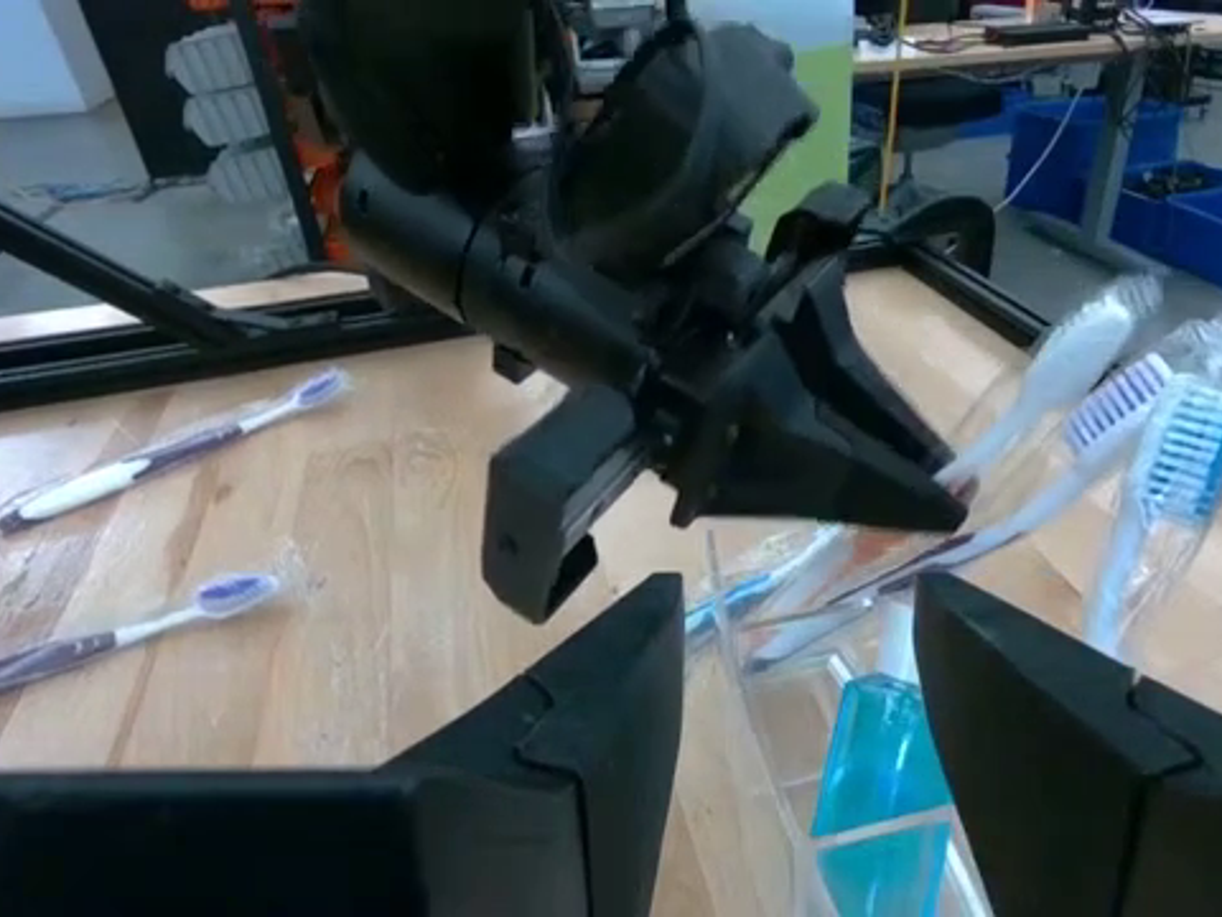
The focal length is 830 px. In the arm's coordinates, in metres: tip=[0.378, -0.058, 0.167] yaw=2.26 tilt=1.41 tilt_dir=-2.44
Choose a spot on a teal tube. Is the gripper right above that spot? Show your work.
Teal tube: pixel (866, 755)
Going straight down, the gripper lands: below the picture
Gap right in the picture ≈ 0.022 m
Gap up in the picture ≈ 0.069 m
Picture right, in the arm's axes = (cos(yaw), sin(yaw)) = (cos(2.26), sin(2.26)) = (-0.636, 0.772)
Picture up, in the arm's axes = (-sin(yaw), cos(yaw)) = (-0.772, -0.636)
Move = gap right * picture right + gap up * picture up = 0.022 * (-0.636, 0.772) + 0.069 * (-0.772, -0.636) = (-0.067, -0.027) m
Goal = tip + move = (0.378, -0.058) + (-0.067, -0.027) = (0.311, -0.085) m
Length of the move = sqrt((-0.067)^2 + (-0.027)^2) = 0.072 m
Lined up (within 0.02 m)? 0.072 >= 0.02, so no
